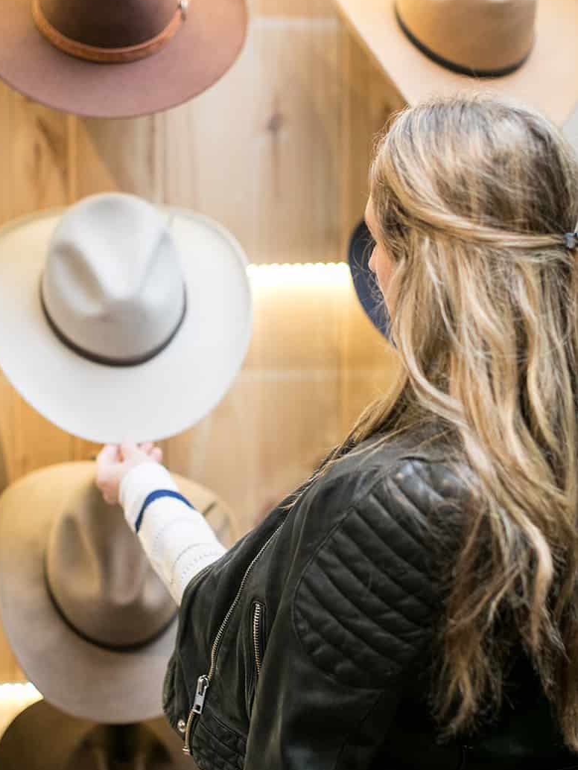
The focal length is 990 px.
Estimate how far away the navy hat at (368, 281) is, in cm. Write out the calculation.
Edge pixels: (361, 220), (385, 339)
Real size ≈ 23.0 cm
Apparent size = √((385 − 361)² + (339 − 220)²) = 121 px
Distance from the camera = focal length × real size / apparent size = 990 × 23.0 / 121 = 188.2 cm
